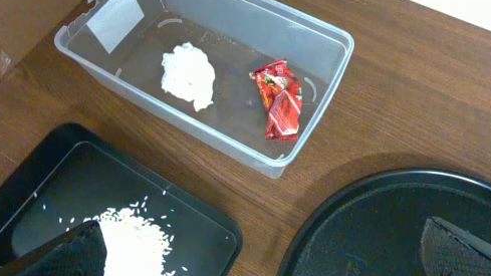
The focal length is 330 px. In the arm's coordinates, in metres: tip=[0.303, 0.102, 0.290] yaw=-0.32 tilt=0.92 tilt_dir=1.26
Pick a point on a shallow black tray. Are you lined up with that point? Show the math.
Shallow black tray: pixel (76, 179)
Where the gripper would land if lowered vertically: (265, 270)
Gap right in the image ~ -0.234 m
Gap up in the image ~ 0.099 m
Image right, in the arm's axes = (cos(yaw), sin(yaw)) = (cos(-0.32), sin(-0.32)) = (0.949, -0.315)
Image up, in the arm's axes = (-sin(yaw), cos(yaw)) = (0.315, 0.949)
Move = gap right * image right + gap up * image up = -0.234 * (0.949, -0.315) + 0.099 * (0.315, 0.949) = (-0.191, 0.168) m
New position = tip + move = (0.303, 0.102) + (-0.191, 0.168) = (0.112, 0.270) m
Length of the move = sqrt((-0.191)**2 + 0.168**2) = 0.254 m
Lined up (within 0.02 m)? 0.254 >= 0.02, so no
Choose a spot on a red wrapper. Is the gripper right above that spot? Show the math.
Red wrapper: pixel (277, 81)
Where the gripper would land if lowered vertically: (265, 270)
Gap right in the image ~ 0.013 m
Gap up in the image ~ 0.224 m
Image right, in the arm's axes = (cos(yaw), sin(yaw)) = (cos(-0.32), sin(-0.32)) = (0.949, -0.315)
Image up, in the arm's axes = (-sin(yaw), cos(yaw)) = (0.315, 0.949)
Move = gap right * image right + gap up * image up = 0.013 * (0.949, -0.315) + 0.224 * (0.315, 0.949) = (0.083, 0.208) m
New position = tip + move = (0.303, 0.102) + (0.083, 0.208) = (0.386, 0.310) m
Length of the move = sqrt(0.083**2 + 0.208**2) = 0.224 m
Lined up (within 0.02 m)? 0.224 >= 0.02, so no
